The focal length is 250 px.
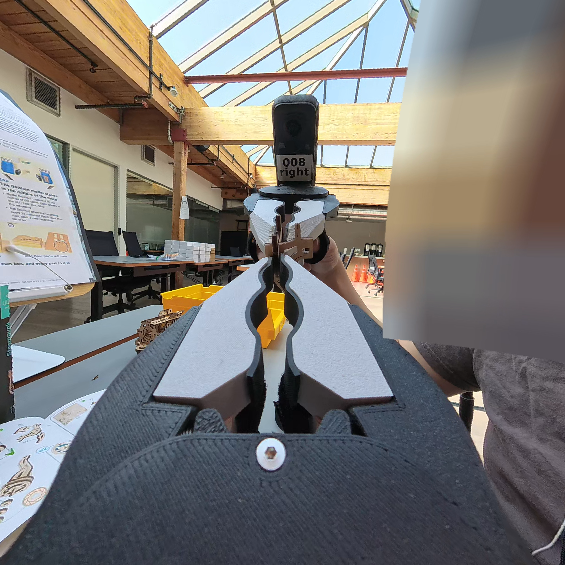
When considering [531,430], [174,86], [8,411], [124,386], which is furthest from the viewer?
[174,86]

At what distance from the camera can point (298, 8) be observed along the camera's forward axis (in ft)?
14.541

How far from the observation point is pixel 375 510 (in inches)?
1.71

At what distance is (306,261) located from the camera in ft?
0.857

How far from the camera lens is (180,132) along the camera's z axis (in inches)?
180.70

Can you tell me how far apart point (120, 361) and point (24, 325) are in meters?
2.859

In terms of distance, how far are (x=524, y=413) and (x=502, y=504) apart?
95 mm

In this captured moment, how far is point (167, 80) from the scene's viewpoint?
13.400 ft

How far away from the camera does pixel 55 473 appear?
223 millimetres

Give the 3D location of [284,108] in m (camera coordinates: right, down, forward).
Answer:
(0.001, -0.163, 0.233)

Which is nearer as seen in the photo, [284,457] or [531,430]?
[284,457]

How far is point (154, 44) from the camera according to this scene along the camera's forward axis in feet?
12.264

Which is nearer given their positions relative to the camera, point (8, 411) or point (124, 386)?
point (124, 386)

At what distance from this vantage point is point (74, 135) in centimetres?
395.9

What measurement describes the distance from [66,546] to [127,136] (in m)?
6.321

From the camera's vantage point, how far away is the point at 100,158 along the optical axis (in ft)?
14.530

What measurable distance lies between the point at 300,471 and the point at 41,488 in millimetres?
297

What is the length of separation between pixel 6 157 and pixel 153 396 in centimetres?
56.0

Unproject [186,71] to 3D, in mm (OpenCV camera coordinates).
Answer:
(-1804, -3936, 4610)

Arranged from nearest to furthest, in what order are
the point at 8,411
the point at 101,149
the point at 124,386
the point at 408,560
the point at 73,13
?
the point at 408,560, the point at 124,386, the point at 8,411, the point at 73,13, the point at 101,149

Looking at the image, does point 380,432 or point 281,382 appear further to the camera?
point 281,382

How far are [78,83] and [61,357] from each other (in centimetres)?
551.2

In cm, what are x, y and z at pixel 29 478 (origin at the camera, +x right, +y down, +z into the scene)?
(-22.3, 17.3, 21.6)
